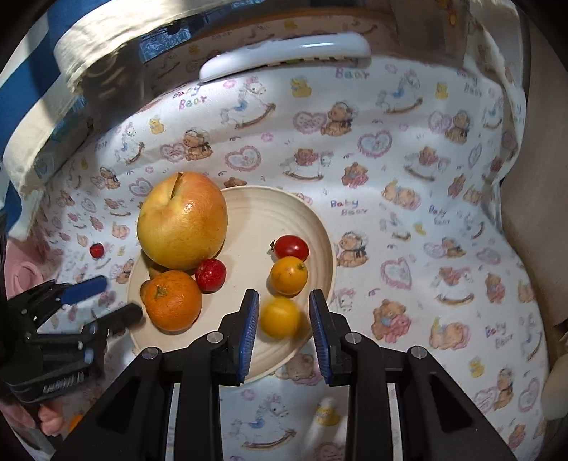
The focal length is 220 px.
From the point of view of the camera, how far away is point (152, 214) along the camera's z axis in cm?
15.3

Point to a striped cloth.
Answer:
[33, 87]

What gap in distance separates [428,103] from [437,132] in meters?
0.03

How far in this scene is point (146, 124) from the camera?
0.16 meters

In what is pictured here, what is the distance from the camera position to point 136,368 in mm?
49

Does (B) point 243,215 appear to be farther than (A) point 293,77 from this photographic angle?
Yes

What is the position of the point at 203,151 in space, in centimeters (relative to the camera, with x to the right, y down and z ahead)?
(-7.7, -7.7, 19.3)

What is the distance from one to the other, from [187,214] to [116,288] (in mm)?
170

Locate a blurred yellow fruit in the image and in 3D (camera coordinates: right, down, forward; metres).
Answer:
(280, 317), at (-0.002, 0.050, 0.119)

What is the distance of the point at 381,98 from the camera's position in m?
0.15

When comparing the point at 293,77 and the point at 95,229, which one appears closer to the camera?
the point at 293,77

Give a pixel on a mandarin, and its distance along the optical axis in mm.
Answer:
(173, 300), 140 mm

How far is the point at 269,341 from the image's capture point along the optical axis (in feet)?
0.47

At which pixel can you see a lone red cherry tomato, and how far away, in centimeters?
[97, 250], 24.3 centimeters

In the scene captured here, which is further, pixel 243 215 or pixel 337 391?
pixel 243 215

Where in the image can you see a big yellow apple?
(182,220)

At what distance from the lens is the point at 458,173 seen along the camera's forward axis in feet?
0.60

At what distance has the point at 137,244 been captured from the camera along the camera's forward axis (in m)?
0.25

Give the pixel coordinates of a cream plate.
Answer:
[255, 220]

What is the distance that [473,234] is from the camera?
7.87 inches

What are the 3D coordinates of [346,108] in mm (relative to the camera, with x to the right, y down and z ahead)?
(53, -103, 159)

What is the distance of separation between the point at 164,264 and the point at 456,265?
27.1cm

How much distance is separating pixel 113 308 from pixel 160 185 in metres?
0.16
